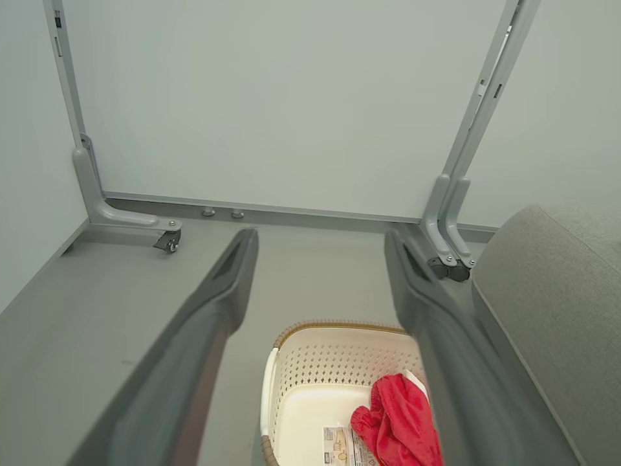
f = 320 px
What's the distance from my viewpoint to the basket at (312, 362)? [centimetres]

54.8 centimetres

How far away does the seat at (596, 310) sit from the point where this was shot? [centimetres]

43.7 centimetres

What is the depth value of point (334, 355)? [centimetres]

54.9 centimetres

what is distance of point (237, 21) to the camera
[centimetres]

65.8 centimetres

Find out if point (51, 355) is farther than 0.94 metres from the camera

No

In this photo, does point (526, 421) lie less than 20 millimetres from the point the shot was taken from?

No

